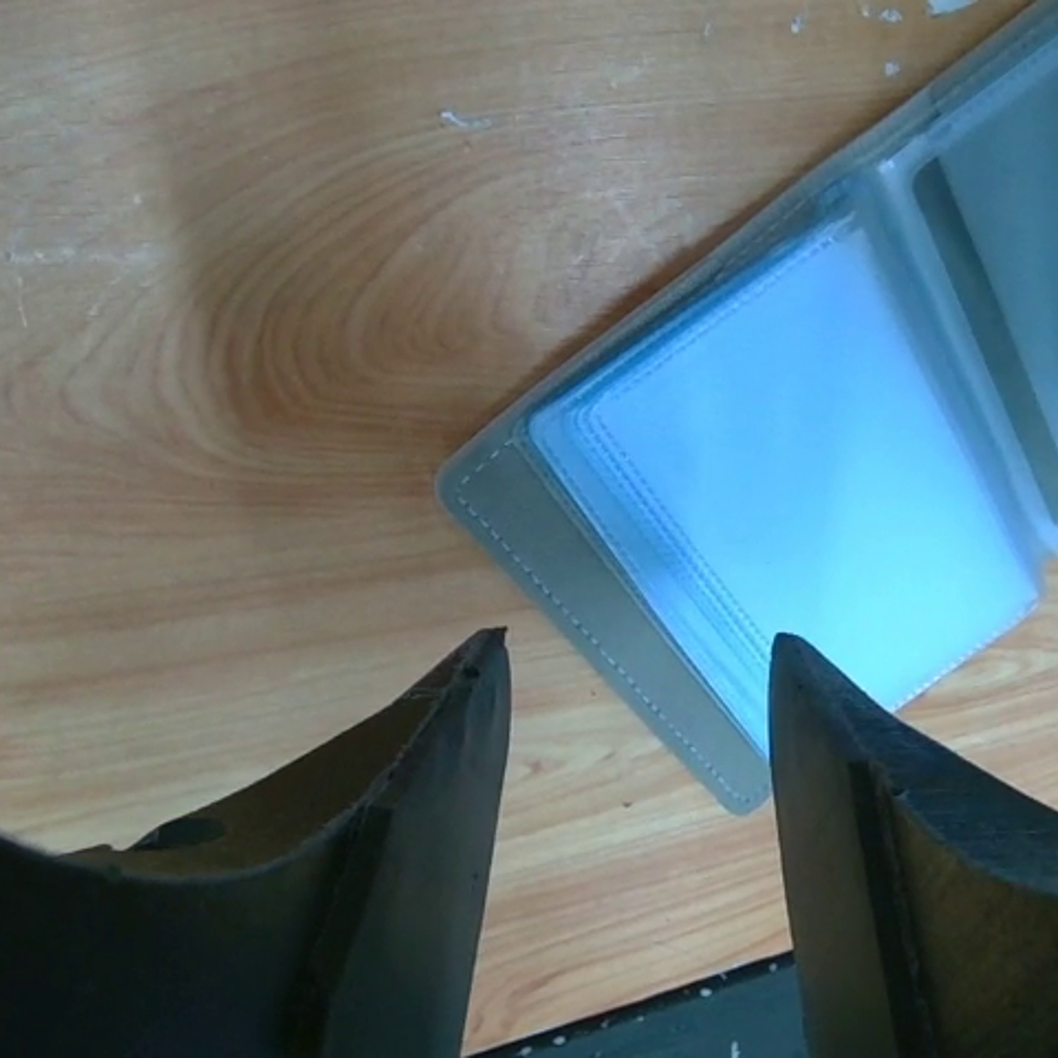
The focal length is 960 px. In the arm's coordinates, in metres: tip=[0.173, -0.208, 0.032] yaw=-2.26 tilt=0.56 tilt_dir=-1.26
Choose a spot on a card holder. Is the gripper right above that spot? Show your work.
Card holder: at (801, 463)
Going straight down, the gripper lands at: (600, 592)
Offset right in the image ~ 0.037 m
Offset up in the image ~ 0.021 m
Image right, in the arm's axes = (cos(yaw), sin(yaw)) = (cos(-2.26), sin(-2.26)) = (-0.636, -0.772)
Image up, in the arm's axes = (-sin(yaw), cos(yaw)) = (0.772, -0.636)
Move = offset right * image right + offset up * image up = 0.037 * (-0.636, -0.772) + 0.021 * (0.772, -0.636) = (-0.007, -0.042) m
Goal = tip + move = (0.173, -0.208) + (-0.007, -0.042) = (0.166, -0.250) m
Distance to move = sqrt((-0.007)**2 + (-0.042)**2) = 0.043 m
Lined up (within 0.02 m)? 0.043 >= 0.02, so no
